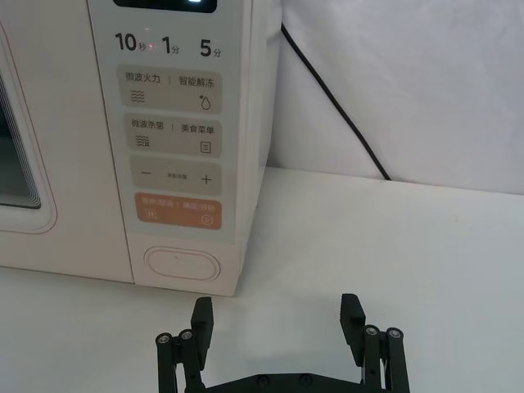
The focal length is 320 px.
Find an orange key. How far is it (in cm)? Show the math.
Pixel: (178, 210)
Edge pixels: (135, 206), (221, 215)
Apparent span = sqrt((221 - 135)^2 + (215 - 206)^2) = 86 px
Physical span ≈ 5.8 cm
Distance from the camera = focal length * physical span / apparent span = 320 * 5.8 / 86 = 21.6 cm
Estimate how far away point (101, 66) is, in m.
0.173
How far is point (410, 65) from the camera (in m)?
0.412
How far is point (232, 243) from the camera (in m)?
0.226
